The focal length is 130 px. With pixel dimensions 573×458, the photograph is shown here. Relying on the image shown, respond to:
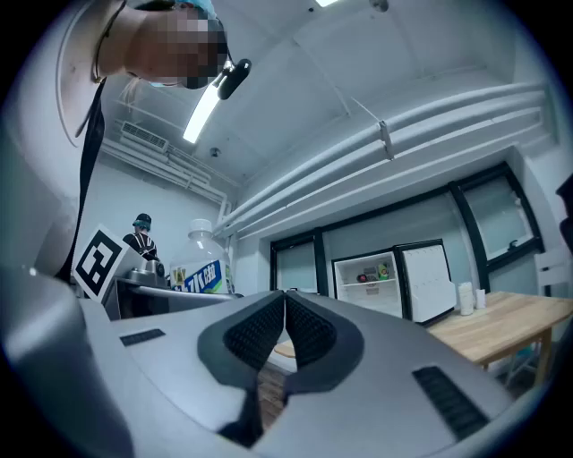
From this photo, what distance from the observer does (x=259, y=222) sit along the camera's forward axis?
84.76 inches

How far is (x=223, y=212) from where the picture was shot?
2.490 metres

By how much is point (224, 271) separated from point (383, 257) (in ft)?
2.966

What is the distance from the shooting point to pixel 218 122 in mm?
1725

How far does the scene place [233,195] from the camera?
2946 mm

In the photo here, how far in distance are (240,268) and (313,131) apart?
2673 millimetres

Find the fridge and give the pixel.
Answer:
(394, 287)

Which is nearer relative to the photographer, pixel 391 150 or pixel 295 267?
pixel 391 150

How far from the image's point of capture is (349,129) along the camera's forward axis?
57.52 inches

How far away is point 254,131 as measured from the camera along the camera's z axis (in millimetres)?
1928

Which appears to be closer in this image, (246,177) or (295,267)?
(295,267)

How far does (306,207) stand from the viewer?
1708 millimetres

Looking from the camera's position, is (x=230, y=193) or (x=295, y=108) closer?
(x=295, y=108)

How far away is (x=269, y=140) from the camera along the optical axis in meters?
2.100

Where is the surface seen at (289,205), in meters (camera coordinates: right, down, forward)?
(0.037, -0.259, 1.736)

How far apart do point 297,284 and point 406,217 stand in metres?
1.597

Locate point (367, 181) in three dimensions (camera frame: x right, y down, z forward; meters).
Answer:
(0.836, -0.457, 1.243)

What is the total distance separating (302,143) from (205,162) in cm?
198.7
